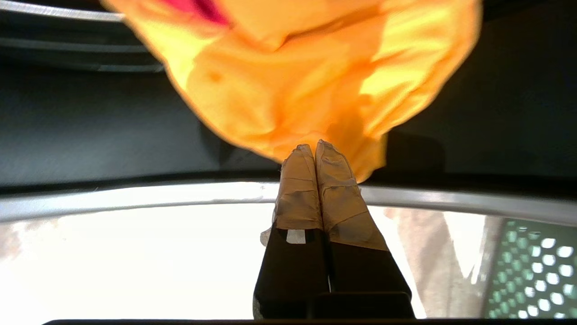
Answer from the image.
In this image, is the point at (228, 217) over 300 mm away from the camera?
yep
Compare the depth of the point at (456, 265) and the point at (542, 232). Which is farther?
the point at (456, 265)
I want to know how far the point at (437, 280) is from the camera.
approximately 548 mm
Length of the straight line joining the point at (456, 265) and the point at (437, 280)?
approximately 45 mm
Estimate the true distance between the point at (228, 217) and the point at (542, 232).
approximately 514 mm
